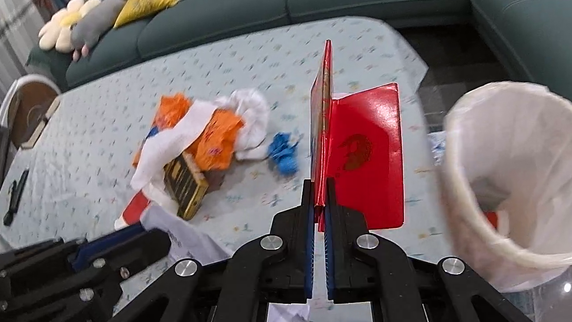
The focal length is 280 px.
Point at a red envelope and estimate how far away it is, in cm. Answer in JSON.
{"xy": [369, 155], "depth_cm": 16.1}
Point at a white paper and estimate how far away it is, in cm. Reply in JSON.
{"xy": [194, 240], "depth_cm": 13.4}
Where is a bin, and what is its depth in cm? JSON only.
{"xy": [535, 178], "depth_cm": 34.4}
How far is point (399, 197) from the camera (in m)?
0.151
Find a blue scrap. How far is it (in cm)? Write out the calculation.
Location: (283, 155)
Edges: (268, 154), (297, 154)
Apparent size = 297 - 268 = 29 px
True size: about 3.6 cm
Depth = focal length * true size / apparent size = 280 * 3.6 / 29 = 34.8 cm
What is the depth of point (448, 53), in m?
1.098
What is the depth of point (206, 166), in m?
0.292
